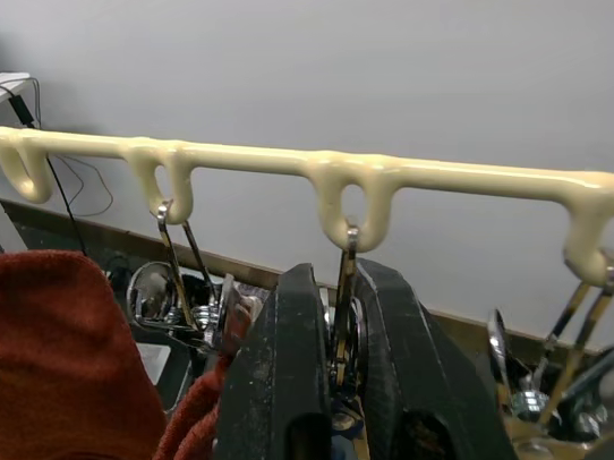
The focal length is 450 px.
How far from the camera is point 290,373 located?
0.06 metres

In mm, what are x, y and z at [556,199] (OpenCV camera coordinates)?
(48, -6, 85)

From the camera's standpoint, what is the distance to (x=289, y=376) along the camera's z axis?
0.06m

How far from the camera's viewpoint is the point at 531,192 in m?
0.09

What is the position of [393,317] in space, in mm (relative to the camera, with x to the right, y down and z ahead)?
(15, 15, 74)

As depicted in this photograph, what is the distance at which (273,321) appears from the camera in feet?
0.24

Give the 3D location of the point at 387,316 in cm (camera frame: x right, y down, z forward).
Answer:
(1.4, 1.5, 7.5)

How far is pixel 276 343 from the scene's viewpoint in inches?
2.69

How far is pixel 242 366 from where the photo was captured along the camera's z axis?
0.220ft

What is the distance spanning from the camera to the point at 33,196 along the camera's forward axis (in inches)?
4.74

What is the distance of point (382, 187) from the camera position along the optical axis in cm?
9.1

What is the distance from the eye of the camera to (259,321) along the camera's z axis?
0.246 ft
